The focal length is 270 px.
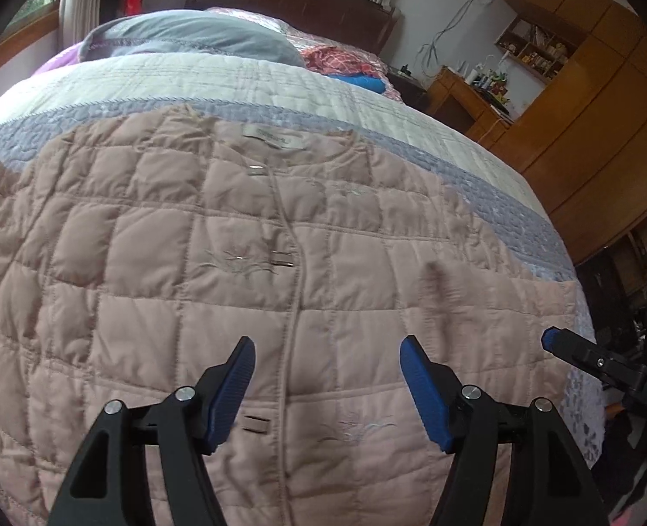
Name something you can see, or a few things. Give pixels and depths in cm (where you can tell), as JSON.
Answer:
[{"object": "grey pillow", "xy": [188, 39]}, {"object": "pink-beige quilted jacket", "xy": [223, 278], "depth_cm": 15.2}]

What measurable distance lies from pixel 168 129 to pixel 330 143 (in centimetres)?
15.8

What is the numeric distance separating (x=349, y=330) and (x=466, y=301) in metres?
0.124

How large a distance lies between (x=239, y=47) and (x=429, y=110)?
242.4cm

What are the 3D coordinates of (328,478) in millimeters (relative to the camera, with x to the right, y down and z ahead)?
(2, 119, 112)

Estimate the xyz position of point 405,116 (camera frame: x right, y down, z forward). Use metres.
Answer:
(0.151, -0.273, 0.427)

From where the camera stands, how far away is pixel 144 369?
108mm

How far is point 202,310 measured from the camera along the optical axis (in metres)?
0.138

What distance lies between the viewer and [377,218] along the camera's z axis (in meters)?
0.226

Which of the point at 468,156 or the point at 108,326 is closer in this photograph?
the point at 108,326

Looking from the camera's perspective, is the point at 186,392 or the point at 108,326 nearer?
the point at 186,392

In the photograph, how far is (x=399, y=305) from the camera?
0.190m

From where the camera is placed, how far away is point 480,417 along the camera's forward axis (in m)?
0.060

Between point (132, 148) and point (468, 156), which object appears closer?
point (132, 148)

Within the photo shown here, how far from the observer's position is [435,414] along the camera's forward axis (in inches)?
2.78

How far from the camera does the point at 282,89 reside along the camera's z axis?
1.057 ft

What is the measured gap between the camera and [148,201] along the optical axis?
15.2 cm

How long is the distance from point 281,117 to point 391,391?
0.294 metres
